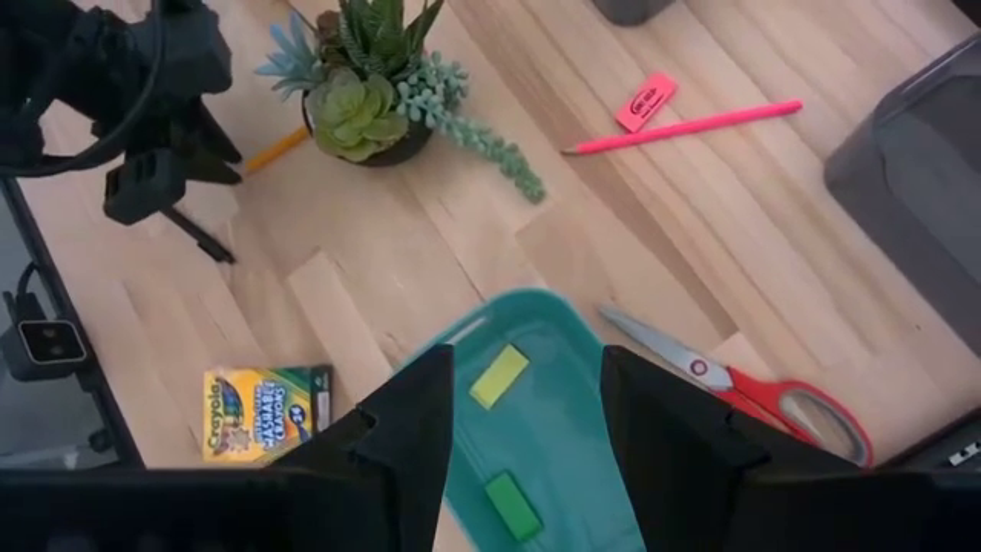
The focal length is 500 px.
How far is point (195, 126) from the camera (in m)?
0.40
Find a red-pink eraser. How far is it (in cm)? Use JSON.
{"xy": [646, 101], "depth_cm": 37.6}
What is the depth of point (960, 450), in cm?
30.2
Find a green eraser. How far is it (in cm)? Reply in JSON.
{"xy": [506, 503], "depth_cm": 36.0}
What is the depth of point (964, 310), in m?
0.30
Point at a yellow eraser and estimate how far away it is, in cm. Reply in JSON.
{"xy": [498, 376], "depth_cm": 37.2}
